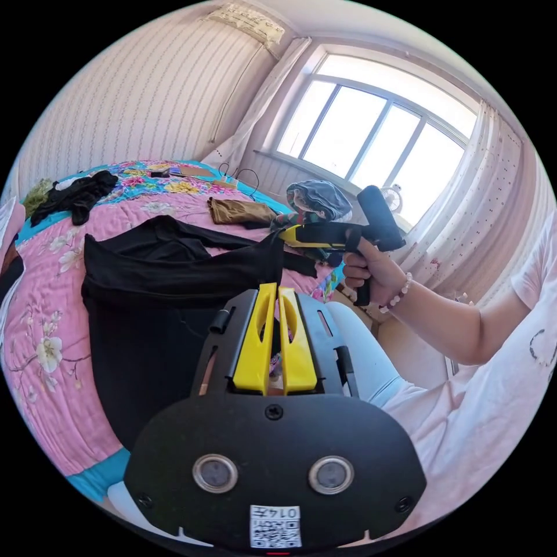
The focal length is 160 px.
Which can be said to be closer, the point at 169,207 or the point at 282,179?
the point at 169,207

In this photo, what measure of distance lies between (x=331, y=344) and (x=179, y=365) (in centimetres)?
23.5

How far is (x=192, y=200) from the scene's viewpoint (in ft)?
2.033

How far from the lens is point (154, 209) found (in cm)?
45.5

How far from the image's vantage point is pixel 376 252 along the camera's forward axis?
20.1 cm

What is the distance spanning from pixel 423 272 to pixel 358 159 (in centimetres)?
112.4

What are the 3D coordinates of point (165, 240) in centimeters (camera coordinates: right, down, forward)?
(-32.0, -12.0, 37.3)

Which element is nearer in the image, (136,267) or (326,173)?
(136,267)

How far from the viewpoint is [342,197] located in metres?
0.614

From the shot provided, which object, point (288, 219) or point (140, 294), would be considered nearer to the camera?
point (140, 294)

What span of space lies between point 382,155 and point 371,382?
1.687 m

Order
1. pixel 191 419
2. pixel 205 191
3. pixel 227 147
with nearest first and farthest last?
pixel 191 419, pixel 205 191, pixel 227 147

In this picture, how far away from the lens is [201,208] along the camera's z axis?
584 mm

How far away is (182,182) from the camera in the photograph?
2.422 feet

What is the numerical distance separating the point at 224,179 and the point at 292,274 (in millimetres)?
909

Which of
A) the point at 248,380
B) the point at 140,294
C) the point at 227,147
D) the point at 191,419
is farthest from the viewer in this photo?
the point at 227,147

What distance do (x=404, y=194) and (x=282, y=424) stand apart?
1.642m

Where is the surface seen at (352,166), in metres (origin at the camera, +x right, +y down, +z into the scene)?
(0.658, -1.082, 1.189)

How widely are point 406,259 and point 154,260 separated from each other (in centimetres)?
144.2

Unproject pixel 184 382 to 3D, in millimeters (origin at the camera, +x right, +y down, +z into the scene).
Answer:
(-141, 143, 187)

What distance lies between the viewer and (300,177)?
135.9cm

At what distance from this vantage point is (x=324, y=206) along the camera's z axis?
0.498 metres

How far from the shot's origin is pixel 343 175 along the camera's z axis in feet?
4.219
